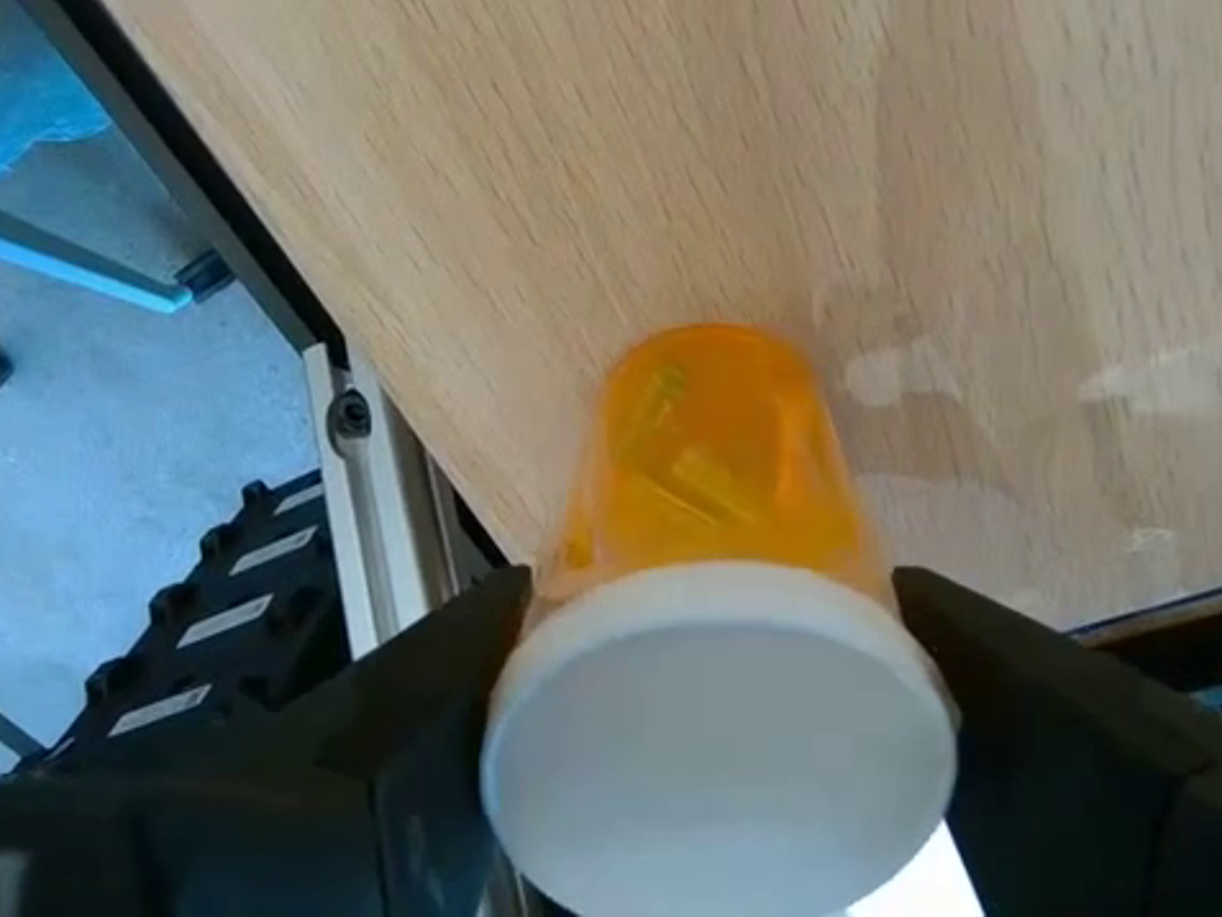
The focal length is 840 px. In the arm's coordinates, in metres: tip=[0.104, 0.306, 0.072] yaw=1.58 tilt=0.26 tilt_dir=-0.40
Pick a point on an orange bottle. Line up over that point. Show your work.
Orange bottle: at (710, 470)
Where the gripper would land: (722, 592)
Error right in the picture ≈ -0.002 m
Error up in the picture ≈ 0.023 m
Picture right, in the arm's axes = (cos(yaw), sin(yaw)) = (cos(1.58), sin(1.58)) = (-0.009, 1.000)
Picture up, in the arm's axes = (-sin(yaw), cos(yaw)) = (-1.000, -0.009)
Move = error right * picture right + error up * picture up = -0.002 * (-0.009, 1.000) + 0.023 * (-1.000, -0.009) = (-0.023, -0.002) m
New position = tip + move = (0.104, 0.306) + (-0.023, -0.002) = (0.081, 0.304) m
Distance to move = sqrt((-0.023)^2 + (-0.002)^2) = 0.023 m
Lined up to begin with (within 0.02 m)? 0.023 >= 0.02, so no
